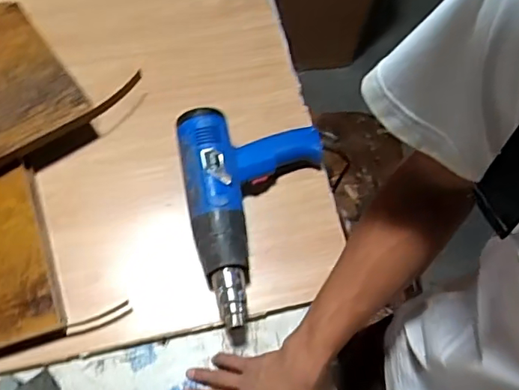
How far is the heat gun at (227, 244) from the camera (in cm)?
67.8
